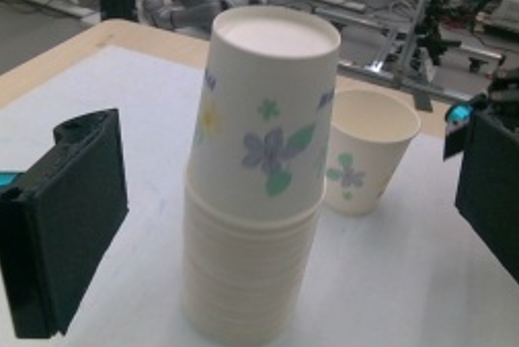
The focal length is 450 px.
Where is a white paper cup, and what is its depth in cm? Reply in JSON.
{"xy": [378, 124], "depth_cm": 34.5}
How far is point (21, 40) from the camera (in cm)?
186.4
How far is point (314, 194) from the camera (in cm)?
21.1
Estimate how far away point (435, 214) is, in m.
0.368
